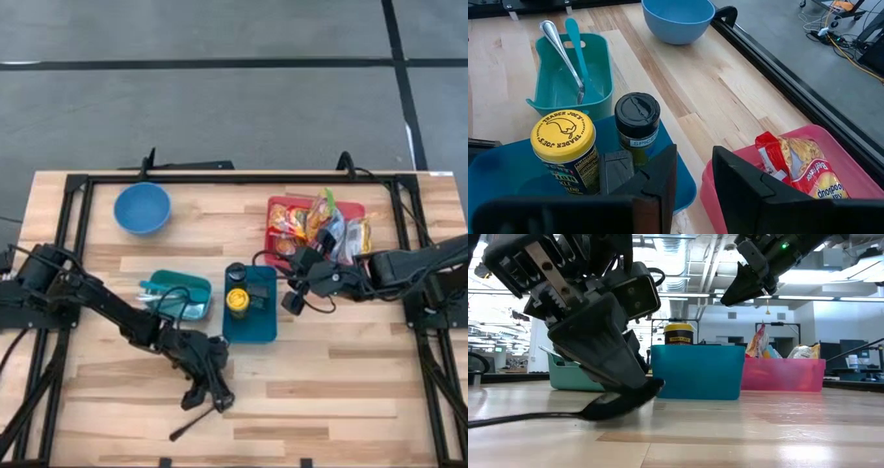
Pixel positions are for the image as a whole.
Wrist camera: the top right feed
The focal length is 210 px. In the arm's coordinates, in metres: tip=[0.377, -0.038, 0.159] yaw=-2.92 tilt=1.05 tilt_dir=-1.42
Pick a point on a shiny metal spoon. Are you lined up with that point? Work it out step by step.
Shiny metal spoon: pixel (559, 48)
Spot straight below the gripper: (666, 228)
Offset right in the image ≈ -0.179 m
Offset up in the image ≈ 0.231 m
Image right, in the arm's axes = (cos(yaw), sin(yaw)) = (cos(-2.92), sin(-2.92)) = (-0.976, -0.220)
Image up, in the arm's axes = (-sin(yaw), cos(yaw)) = (0.220, -0.976)
Move = offset right * image right + offset up * image up = -0.179 * (-0.976, -0.220) + 0.231 * (0.220, -0.976) = (0.226, -0.186) m
Target = tip + move = (0.377, -0.038) + (0.226, -0.186) = (0.603, -0.224) m
Distance to move = sqrt(0.226^2 + (-0.186)^2) = 0.293 m
Lined up (within 0.02 m)? 0.293 >= 0.02, so no
